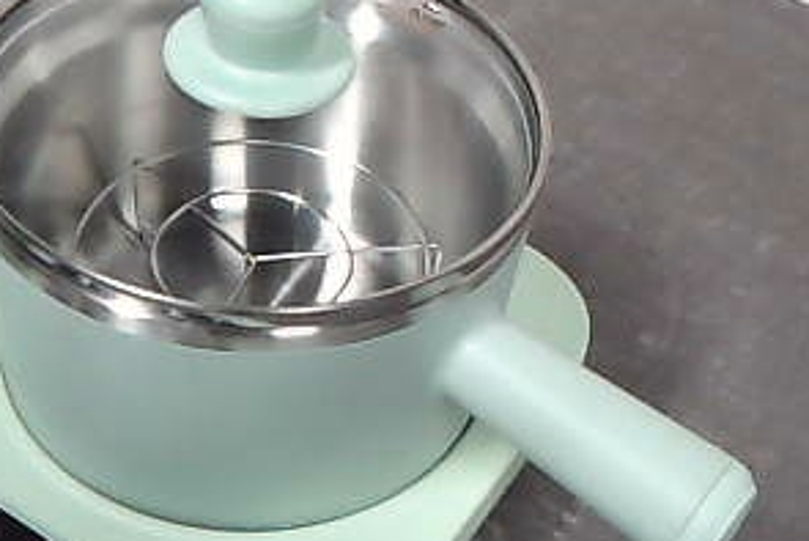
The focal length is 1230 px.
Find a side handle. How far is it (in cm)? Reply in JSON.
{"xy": [596, 440], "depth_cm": 30.7}
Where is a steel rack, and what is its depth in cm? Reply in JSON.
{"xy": [259, 234], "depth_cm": 37.5}
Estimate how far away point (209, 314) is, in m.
0.283
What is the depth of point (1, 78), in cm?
32.9
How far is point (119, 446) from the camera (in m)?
0.324
